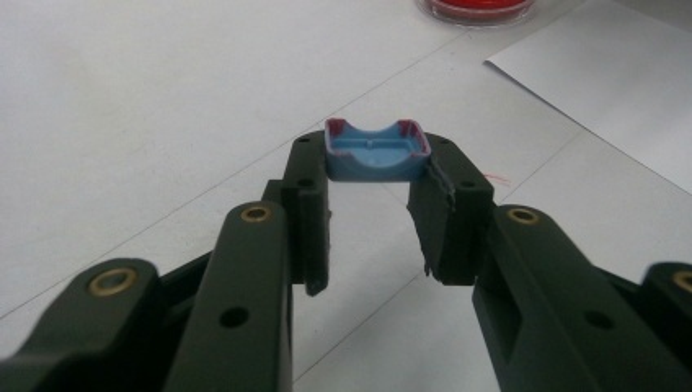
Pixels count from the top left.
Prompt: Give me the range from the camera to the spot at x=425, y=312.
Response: around 0.132 m

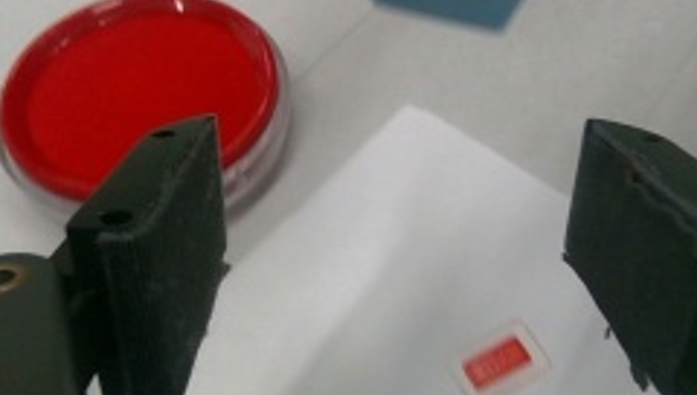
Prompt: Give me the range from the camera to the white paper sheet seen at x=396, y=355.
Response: around 0.146 m

